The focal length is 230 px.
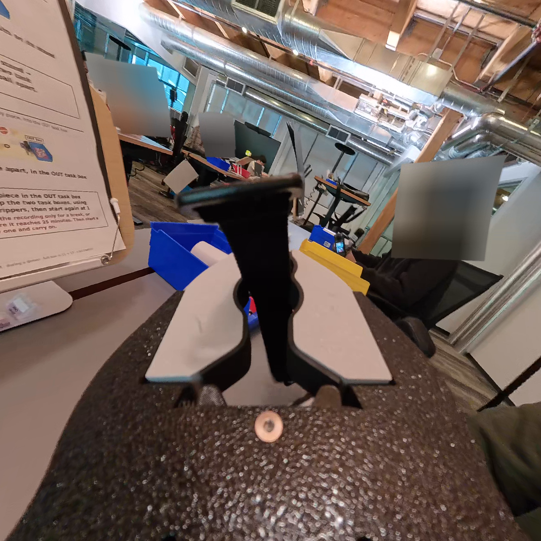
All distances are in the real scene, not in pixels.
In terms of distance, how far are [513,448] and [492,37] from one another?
4527mm

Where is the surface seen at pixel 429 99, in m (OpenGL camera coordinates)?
(2.010, 2.156, -2.868)

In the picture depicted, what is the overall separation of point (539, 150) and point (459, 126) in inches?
41.91

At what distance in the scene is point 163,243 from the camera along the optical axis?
464mm

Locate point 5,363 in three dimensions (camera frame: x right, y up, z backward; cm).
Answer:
(-28.7, -10.1, -24.6)

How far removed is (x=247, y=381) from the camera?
0.361 meters

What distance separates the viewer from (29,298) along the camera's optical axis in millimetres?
305

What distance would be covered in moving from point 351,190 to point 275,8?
246.2 centimetres

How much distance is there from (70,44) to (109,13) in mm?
7867

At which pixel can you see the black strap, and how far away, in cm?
(263,263), 9.2 cm

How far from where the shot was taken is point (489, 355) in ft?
9.687

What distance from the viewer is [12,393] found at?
0.746 ft

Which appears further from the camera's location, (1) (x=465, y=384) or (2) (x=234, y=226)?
(1) (x=465, y=384)

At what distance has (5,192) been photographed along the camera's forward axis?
217mm

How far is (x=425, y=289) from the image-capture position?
3.168ft

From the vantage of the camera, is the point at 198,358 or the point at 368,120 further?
the point at 368,120

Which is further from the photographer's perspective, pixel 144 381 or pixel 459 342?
pixel 459 342

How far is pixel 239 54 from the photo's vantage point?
495.7 cm
